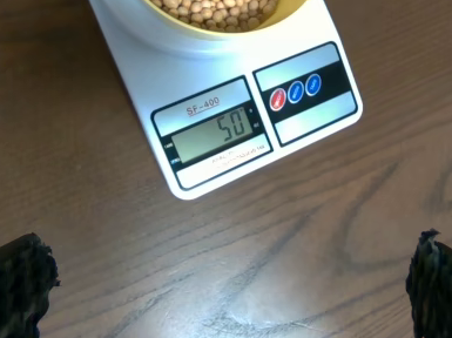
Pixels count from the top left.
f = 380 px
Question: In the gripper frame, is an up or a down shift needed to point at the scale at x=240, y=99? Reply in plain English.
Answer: It's down.

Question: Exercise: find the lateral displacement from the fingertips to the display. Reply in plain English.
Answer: Roughly 0.8 cm left for the display.

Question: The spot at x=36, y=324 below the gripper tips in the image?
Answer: Yes.

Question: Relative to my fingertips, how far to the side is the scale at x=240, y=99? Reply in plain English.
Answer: Around 0.4 cm right.

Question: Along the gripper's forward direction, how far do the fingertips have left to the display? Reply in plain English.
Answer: Estimated 15.3 cm.

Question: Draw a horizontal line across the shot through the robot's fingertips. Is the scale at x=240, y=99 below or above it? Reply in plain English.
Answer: In the shot, the scale at x=240, y=99 is above the robot's fingertips.

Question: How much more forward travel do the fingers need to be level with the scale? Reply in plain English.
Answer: Roughly 16.5 cm ahead of the tips.

